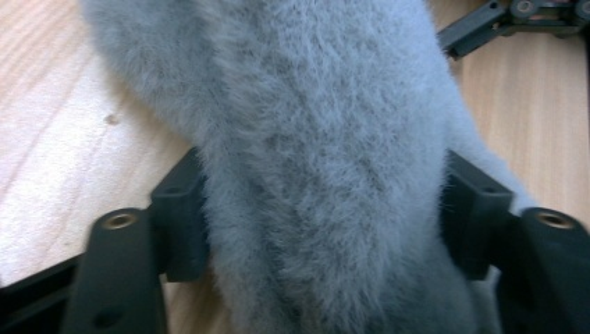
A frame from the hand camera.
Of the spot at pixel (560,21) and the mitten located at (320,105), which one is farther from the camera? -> The spot at pixel (560,21)
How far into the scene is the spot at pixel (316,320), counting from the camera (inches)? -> 2.9 inches
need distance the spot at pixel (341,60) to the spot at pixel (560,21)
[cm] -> 12.8 centimetres
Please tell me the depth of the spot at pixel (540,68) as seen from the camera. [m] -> 0.215 metres
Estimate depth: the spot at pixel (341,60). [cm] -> 7.1 centimetres
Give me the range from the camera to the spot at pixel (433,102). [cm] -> 7.9 centimetres
